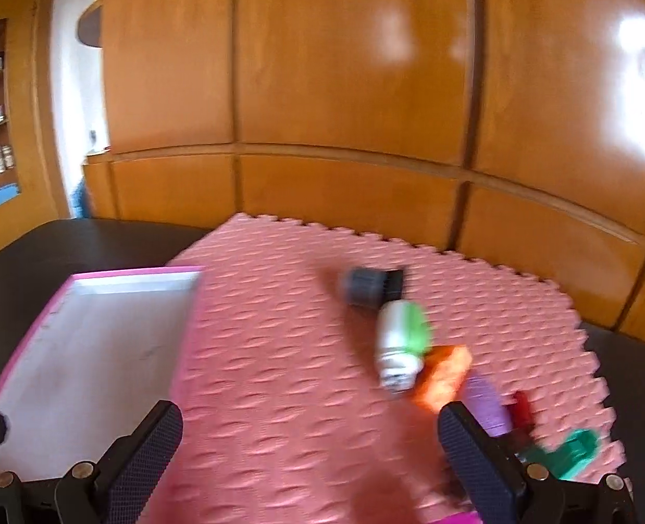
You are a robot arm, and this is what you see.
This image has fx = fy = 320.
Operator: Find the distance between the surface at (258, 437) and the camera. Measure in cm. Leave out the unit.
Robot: 20.6
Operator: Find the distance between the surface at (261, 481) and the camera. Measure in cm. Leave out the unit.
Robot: 17.5
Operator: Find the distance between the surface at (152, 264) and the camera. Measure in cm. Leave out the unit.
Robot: 47.4
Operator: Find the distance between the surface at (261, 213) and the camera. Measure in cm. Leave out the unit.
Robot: 57.8
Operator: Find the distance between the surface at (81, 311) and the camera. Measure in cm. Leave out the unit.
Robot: 30.3
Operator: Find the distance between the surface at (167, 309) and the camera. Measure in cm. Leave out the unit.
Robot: 31.9
